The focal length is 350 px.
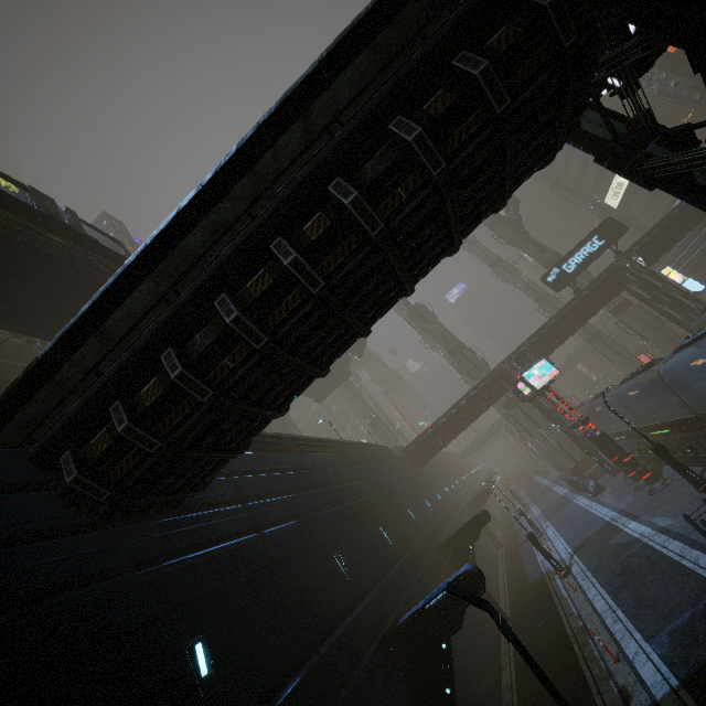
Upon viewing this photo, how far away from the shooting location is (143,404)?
609cm

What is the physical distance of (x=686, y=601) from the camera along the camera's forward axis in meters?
11.1

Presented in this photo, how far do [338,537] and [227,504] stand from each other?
536 cm

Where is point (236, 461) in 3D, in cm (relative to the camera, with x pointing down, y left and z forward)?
(356, 381, 1155)

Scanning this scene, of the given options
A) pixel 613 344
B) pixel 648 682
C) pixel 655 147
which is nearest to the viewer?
pixel 655 147

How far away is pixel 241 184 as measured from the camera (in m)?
5.75

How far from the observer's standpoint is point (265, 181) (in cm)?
599

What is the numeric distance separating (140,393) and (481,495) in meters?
38.0

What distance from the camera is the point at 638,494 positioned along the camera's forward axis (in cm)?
2130

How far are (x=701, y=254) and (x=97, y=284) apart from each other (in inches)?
2275

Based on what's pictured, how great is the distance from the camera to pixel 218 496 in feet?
31.8

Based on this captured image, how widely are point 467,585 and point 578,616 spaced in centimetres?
917

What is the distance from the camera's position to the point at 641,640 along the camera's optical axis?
11094mm

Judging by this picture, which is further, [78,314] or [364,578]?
[364,578]

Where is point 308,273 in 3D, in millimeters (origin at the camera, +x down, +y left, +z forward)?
(-1294, 723, 5711)

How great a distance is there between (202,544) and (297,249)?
705 centimetres

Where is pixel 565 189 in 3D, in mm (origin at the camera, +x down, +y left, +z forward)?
(-25741, -33368, 55469)

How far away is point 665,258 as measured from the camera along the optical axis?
149ft

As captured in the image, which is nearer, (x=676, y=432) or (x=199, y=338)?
(x=199, y=338)

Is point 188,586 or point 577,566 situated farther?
point 577,566

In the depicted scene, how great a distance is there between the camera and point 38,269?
48.4 feet

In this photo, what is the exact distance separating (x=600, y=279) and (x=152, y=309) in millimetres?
38228

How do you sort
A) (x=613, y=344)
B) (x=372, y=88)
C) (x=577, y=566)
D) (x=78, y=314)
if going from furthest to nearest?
(x=613, y=344), (x=577, y=566), (x=372, y=88), (x=78, y=314)
